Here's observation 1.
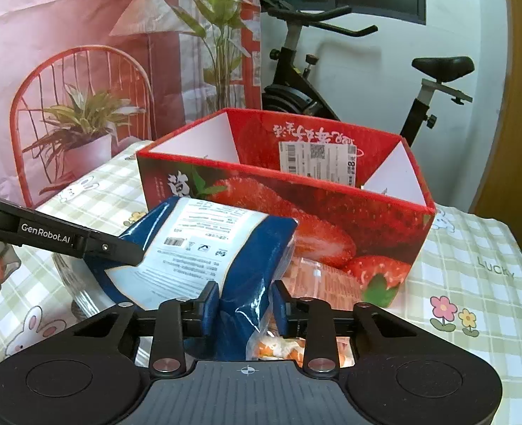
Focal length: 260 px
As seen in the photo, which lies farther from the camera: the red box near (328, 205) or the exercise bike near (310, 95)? The exercise bike.
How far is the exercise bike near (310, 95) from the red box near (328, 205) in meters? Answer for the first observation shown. 0.960 metres.
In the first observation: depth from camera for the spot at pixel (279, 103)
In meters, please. 1.095 metres.
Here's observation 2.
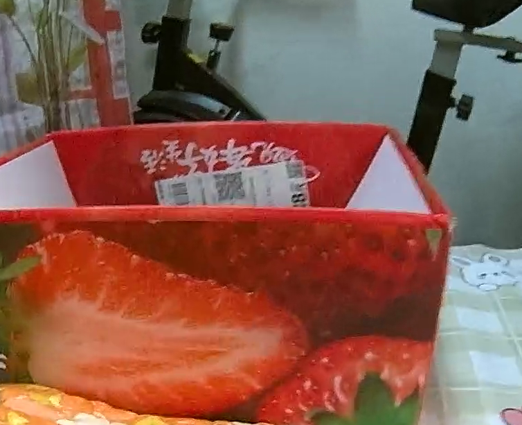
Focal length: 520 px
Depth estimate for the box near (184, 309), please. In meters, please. 0.233 metres.
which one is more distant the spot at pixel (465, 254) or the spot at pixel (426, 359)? The spot at pixel (465, 254).
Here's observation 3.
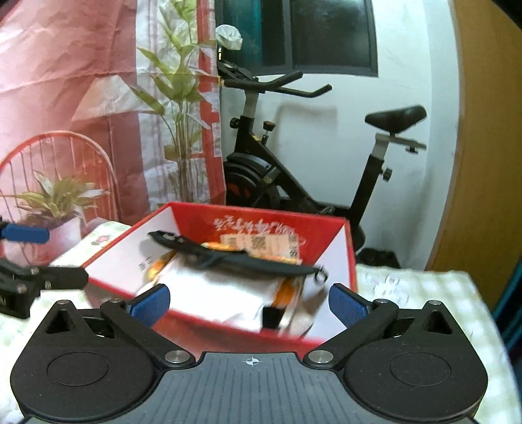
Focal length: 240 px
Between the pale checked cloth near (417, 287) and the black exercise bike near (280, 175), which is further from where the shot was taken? The black exercise bike.
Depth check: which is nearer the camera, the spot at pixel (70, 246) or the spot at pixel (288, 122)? The spot at pixel (70, 246).
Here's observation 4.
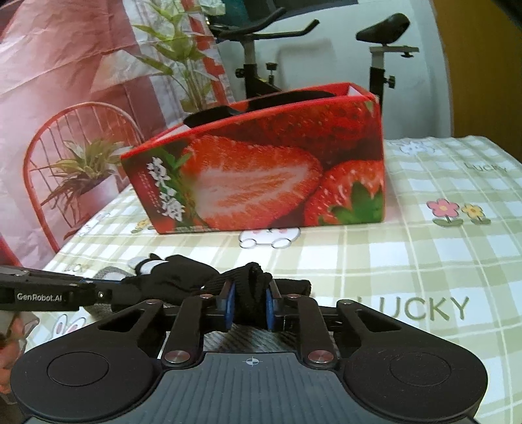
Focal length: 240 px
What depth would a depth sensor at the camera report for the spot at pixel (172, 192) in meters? 0.288 metres.
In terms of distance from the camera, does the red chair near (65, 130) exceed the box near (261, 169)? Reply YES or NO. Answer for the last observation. YES.
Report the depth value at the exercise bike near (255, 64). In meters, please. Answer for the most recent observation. 0.964 metres.
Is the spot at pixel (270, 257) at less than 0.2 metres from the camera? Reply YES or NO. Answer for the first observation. YES.
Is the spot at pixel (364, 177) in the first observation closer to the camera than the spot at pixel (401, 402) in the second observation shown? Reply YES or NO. NO.
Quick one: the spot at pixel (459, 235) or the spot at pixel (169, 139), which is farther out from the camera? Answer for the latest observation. The spot at pixel (169, 139).
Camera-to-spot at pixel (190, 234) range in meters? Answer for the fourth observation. 0.322 metres.
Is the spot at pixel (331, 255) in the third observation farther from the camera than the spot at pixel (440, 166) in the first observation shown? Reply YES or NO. NO.
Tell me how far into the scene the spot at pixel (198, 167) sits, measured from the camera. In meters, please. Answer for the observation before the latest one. 0.938 metres.
